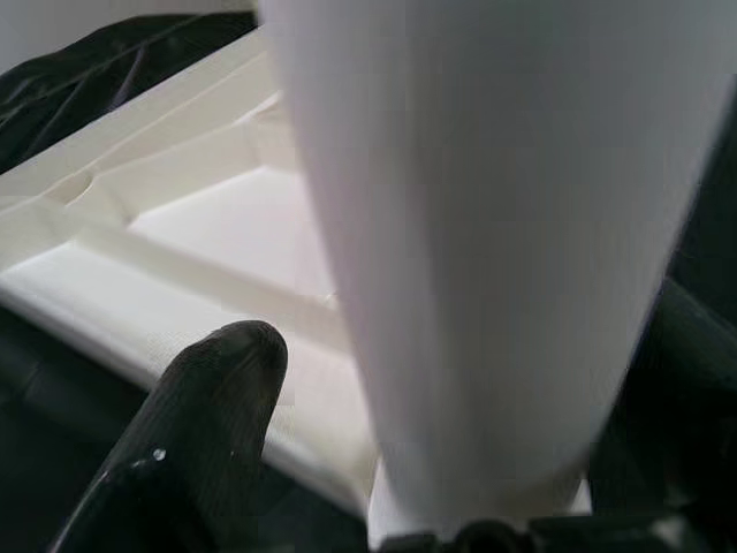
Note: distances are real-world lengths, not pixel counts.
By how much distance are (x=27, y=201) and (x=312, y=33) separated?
0.782 ft

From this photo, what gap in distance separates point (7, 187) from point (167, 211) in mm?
76

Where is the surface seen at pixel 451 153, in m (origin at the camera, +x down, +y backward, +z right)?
(-0.012, -0.049, 0.009)

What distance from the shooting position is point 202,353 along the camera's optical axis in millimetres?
65

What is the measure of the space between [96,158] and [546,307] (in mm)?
287

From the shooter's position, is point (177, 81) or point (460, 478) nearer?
point (460, 478)

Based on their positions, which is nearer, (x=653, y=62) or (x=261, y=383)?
(x=653, y=62)

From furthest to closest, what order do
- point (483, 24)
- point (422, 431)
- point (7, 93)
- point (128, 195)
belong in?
point (7, 93), point (128, 195), point (422, 431), point (483, 24)

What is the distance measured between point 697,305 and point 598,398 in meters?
0.02

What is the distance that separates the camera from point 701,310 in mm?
63

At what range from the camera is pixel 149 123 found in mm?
302

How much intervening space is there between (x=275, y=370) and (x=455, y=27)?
0.07 meters

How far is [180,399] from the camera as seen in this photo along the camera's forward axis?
6.2 centimetres

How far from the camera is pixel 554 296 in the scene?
5.4cm

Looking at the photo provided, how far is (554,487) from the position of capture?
6.7 centimetres

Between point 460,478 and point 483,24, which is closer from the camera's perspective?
point 483,24

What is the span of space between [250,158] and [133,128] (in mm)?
83

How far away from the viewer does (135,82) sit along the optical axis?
0.44 meters

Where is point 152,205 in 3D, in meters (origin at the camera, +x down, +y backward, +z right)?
(-0.037, -0.266, -0.124)

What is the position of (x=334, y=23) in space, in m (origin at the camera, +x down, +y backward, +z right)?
(-0.030, -0.057, -0.004)

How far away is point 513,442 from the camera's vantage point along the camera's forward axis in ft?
0.20

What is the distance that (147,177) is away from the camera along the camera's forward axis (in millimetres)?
269

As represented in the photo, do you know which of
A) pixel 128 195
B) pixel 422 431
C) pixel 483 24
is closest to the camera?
pixel 483 24
